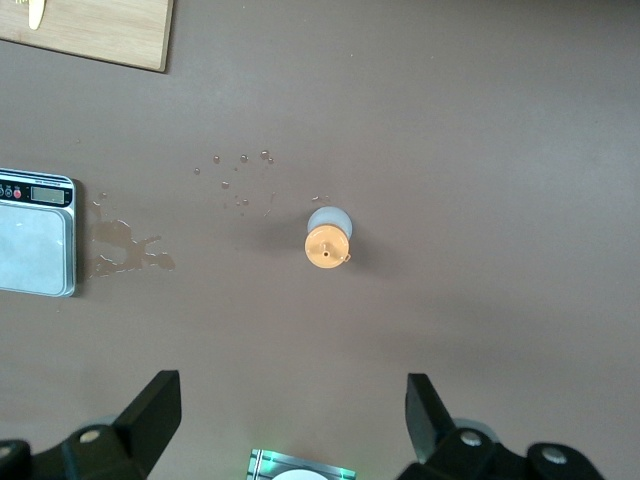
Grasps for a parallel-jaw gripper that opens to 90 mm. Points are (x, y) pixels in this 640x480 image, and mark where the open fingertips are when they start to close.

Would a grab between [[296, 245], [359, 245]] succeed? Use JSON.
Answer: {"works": true}

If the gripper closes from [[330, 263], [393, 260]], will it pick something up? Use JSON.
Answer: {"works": false, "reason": "finger_hits_object"}

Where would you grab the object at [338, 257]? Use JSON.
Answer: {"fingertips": [[298, 238], [356, 251]]}

